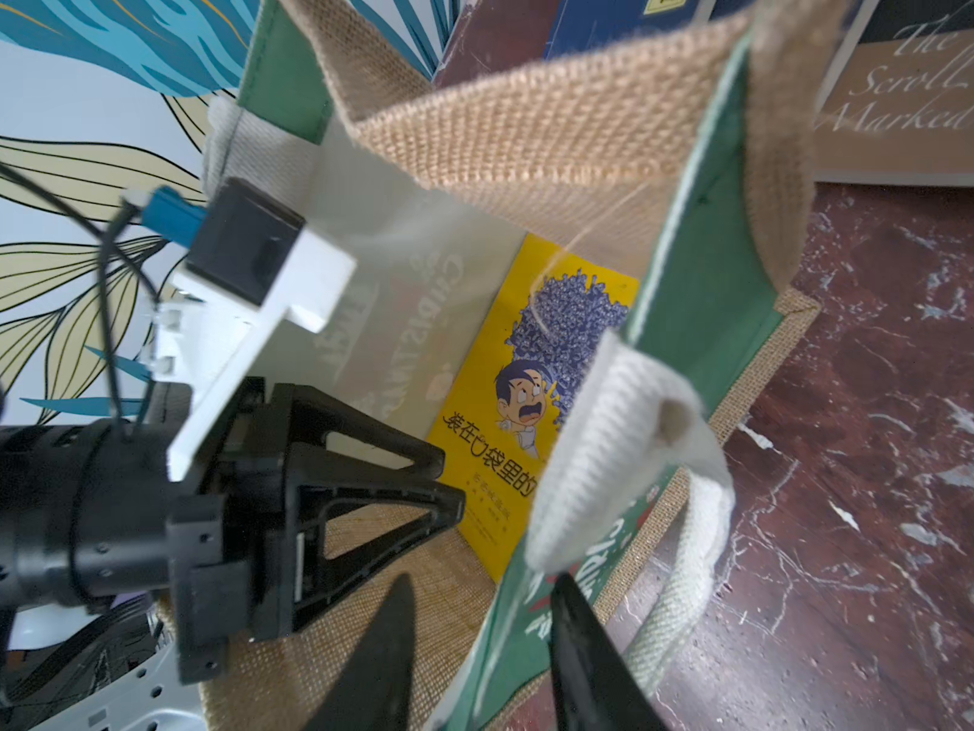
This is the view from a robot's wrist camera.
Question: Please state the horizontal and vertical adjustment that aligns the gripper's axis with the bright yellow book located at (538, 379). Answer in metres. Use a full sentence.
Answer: The in-plane displacement from the gripper axis to the bright yellow book located at (538, 379) amounts to 0.038 metres right and 0.050 metres down.

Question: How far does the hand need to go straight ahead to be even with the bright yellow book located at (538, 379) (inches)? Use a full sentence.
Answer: In the gripper's forward direction, the gap from the tips to the bright yellow book located at (538, 379) measures 7.3 inches.

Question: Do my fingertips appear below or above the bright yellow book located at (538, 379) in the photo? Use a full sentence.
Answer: In the photo, the fingertips are below the bright yellow book located at (538, 379).

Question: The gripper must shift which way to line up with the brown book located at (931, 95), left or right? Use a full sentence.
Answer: Horizontally, the brown book located at (931, 95) is offset from the gripper to the right.

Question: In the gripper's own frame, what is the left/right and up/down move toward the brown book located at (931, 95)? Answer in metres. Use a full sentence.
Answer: To center the brown book located at (931, 95) on the tool axis, the gripper moves 0.218 metres right and 0.106 metres up.

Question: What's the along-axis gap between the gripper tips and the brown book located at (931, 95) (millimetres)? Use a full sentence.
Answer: Moving straight along its axis, the tool tip reaches the level of the brown book located at (931, 95) after 171 millimetres.

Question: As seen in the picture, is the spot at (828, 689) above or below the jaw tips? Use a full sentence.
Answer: In the picture, the spot at (828, 689) is below the jaw tips.

